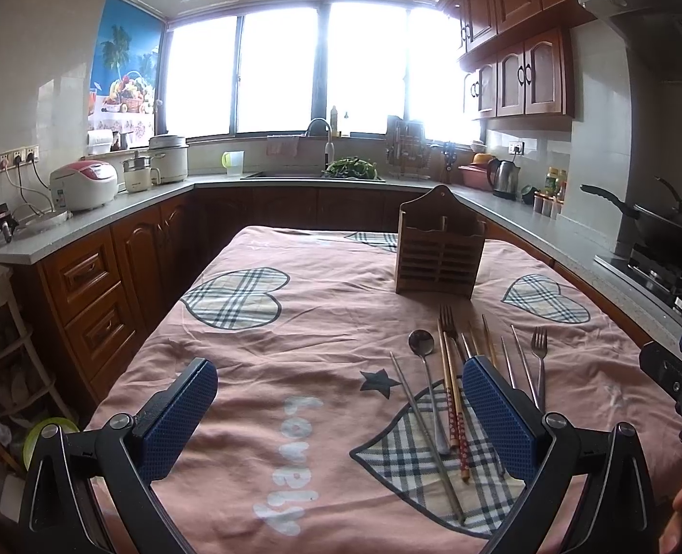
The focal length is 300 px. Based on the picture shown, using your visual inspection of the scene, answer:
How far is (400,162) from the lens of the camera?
1.76 meters

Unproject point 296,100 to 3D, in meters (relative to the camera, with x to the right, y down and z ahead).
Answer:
(-0.335, -1.325, 1.945)

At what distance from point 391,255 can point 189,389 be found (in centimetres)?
61.4

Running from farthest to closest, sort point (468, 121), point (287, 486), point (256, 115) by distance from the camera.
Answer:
point (256, 115)
point (468, 121)
point (287, 486)

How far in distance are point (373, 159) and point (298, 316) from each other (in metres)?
1.75

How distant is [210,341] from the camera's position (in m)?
0.34

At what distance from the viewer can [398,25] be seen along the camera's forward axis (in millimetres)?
1665

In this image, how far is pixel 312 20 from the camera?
1654 millimetres

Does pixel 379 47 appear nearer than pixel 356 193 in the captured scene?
No

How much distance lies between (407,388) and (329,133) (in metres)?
1.79

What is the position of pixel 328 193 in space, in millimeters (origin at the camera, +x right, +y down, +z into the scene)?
(-65, -429, 1498)

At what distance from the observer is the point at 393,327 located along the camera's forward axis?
40.6 centimetres

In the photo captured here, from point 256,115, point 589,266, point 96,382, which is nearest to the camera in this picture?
point 589,266

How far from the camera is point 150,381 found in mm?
269

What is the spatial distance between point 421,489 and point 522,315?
36.3 centimetres

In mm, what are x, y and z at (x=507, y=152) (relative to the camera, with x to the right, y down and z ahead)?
(1143, -845, 1683)

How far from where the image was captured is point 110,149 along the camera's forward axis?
128.6 cm

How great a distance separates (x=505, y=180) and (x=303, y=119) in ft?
4.85

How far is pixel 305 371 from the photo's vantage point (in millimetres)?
311

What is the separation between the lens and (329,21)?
5.453ft

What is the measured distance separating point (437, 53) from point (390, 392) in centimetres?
247.6

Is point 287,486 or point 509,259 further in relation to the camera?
point 509,259

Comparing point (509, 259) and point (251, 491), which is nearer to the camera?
point (251, 491)
